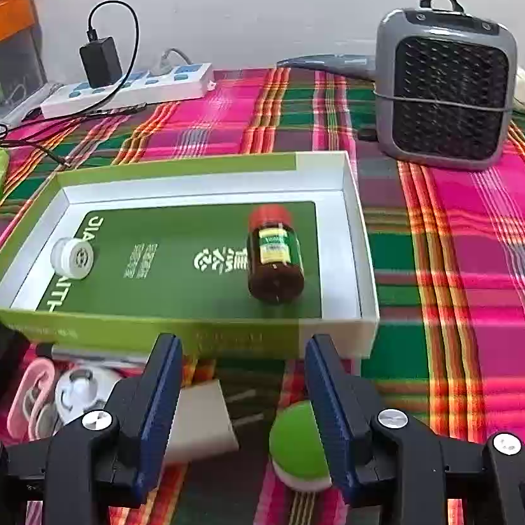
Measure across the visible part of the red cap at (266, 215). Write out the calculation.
Physical size ≈ 2.5 cm
Edge pixels: (249, 217), (290, 214)
Apparent size = √((290 - 249)² + (217 - 214)²) = 41 px
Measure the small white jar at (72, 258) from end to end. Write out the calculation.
Physical size ≈ 2.8 cm
Edge pixels: (72, 237), (72, 280)
Apparent size = 280 - 237 = 43 px
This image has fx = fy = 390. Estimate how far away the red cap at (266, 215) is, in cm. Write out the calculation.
Depth = focal length × physical size / apparent size = 390 × 2.5 / 41 = 23.8 cm
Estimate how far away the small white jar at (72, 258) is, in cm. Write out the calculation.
Depth = focal length × physical size / apparent size = 390 × 2.8 / 43 = 25.4 cm
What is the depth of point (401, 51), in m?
0.247
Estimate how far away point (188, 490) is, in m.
0.153
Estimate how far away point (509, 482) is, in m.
0.052
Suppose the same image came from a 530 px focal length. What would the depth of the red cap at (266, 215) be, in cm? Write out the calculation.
Depth = focal length × physical size / apparent size = 530 × 2.5 / 41 = 32.3 cm
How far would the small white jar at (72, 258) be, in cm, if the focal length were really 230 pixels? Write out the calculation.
Depth = focal length × physical size / apparent size = 230 × 2.8 / 43 = 15.0 cm
